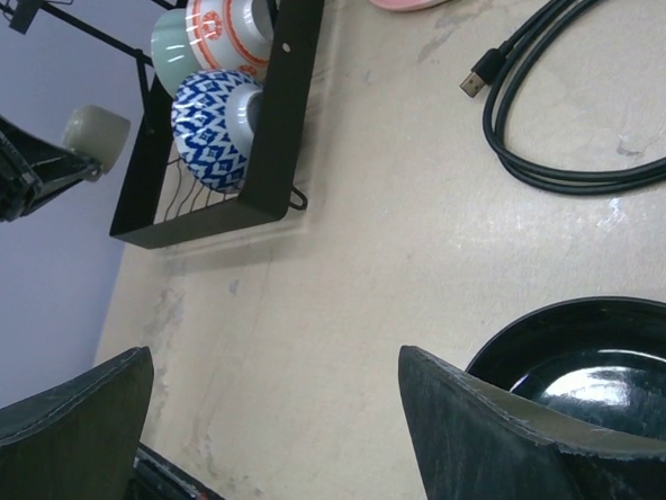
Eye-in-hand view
<question>Relative to my fingertips, how far to the side is the black plate @ (626,365) in metres?</question>
<answer>0.157 meters to the right</answer>
<question>Could you estimate how far the black plate @ (626,365) is from the camera in metres?</question>
<answer>0.214 meters</answer>
